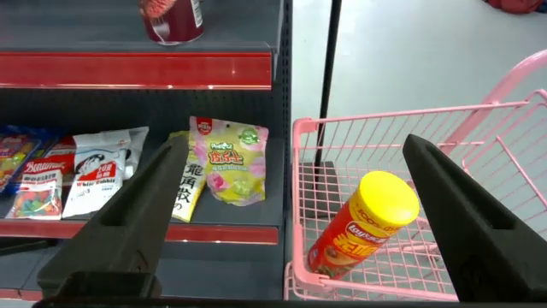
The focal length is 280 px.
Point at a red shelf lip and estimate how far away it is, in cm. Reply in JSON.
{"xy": [164, 71], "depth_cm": 32.5}
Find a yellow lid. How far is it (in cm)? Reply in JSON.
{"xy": [390, 199], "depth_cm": 30.6}
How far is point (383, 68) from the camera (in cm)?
194.7
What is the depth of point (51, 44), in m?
0.34
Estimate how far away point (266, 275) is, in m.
0.92
